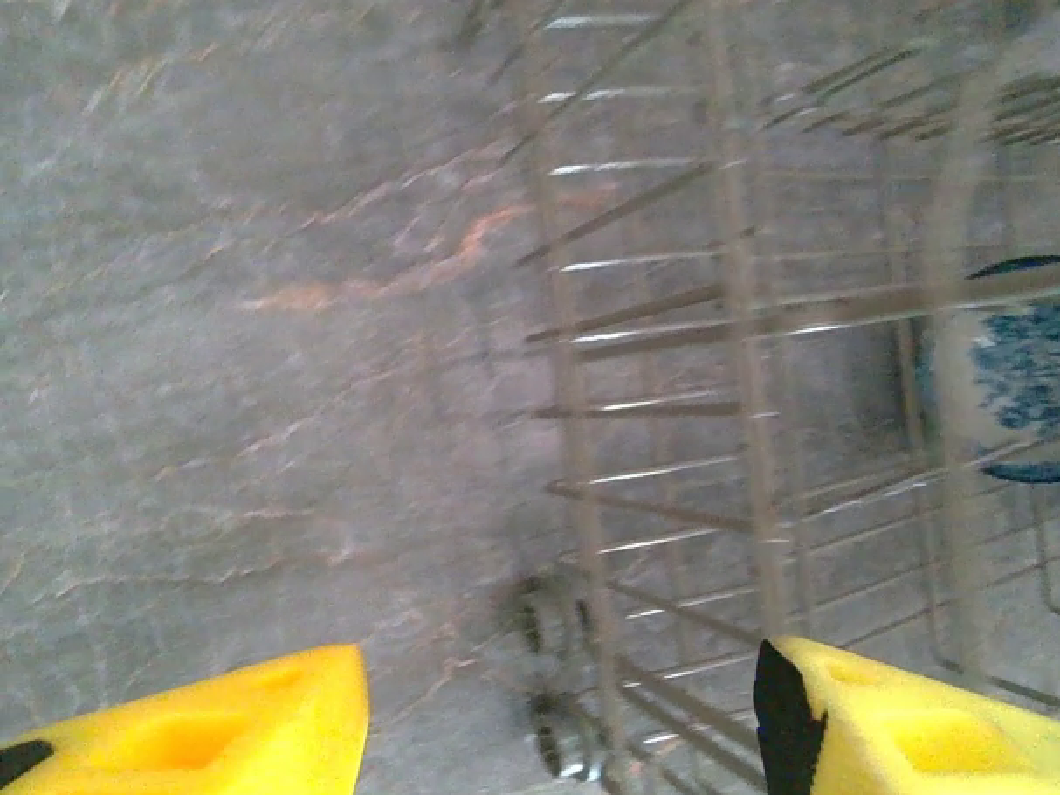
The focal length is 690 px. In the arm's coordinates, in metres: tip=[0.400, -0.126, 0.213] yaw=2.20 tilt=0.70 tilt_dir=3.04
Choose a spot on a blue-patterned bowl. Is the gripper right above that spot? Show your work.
Blue-patterned bowl: at (1045, 364)
Going straight down, the gripper lands at: (317, 535)
Error right in the image ≈ 0.382 m
Error up in the image ≈ 0.077 m
Image right, in the arm's axes = (cos(yaw), sin(yaw)) = (cos(2.20), sin(2.20)) = (-0.589, 0.808)
Image up, in the arm's axes = (-sin(yaw), cos(yaw)) = (-0.808, -0.589)
Move = error right × image right + error up × image up = 0.382 × (-0.589, 0.808) + 0.077 × (-0.808, -0.589) = (-0.287, 0.263) m
Target = tip + move = (0.400, -0.126) + (-0.287, 0.263) = (0.113, 0.137) m
Distance to move = √((-0.287)² + 0.263²) = 0.389 m
Lined up (within 0.02 m)? 0.389 ≥ 0.02, so no
